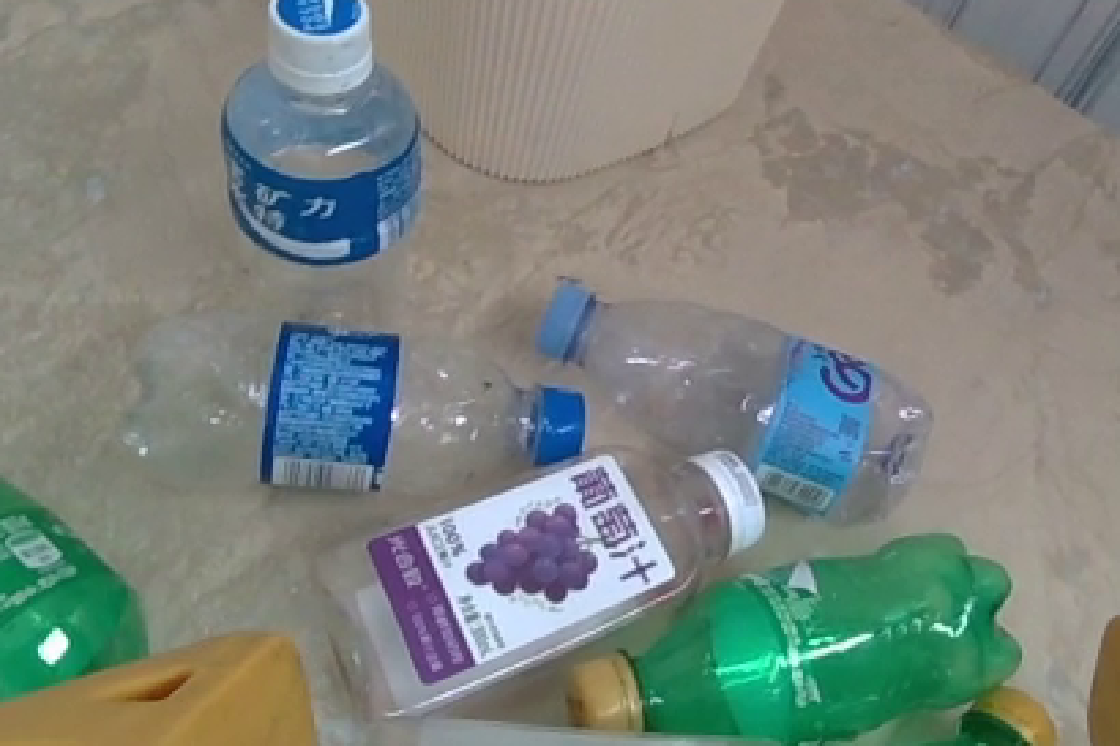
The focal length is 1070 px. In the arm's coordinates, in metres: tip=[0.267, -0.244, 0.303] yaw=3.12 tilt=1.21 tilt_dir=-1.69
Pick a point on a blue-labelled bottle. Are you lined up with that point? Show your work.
Blue-labelled bottle: pixel (831, 430)
Where the gripper would land if lowered vertically: below the picture
Offset right in the picture ≈ 0.116 m
Offset up in the picture ≈ 0.201 m
Picture right, in the arm's axes = (cos(yaw), sin(yaw)) = (cos(3.12), sin(3.12)) = (-1.000, 0.022)
Picture up, in the arm's axes = (-sin(yaw), cos(yaw)) = (-0.022, -1.000)
Move = offset right · picture right + offset up · picture up = 0.116 · (-1.000, 0.022) + 0.201 · (-0.022, -1.000) = (-0.120, -0.198) m
Target = tip + move = (0.267, -0.244) + (-0.120, -0.198) = (0.147, -0.442) m
Distance to move = √((-0.120)² + (-0.198)²) = 0.232 m
Lined up (within 0.02 m)? 0.232 ≥ 0.02, so no
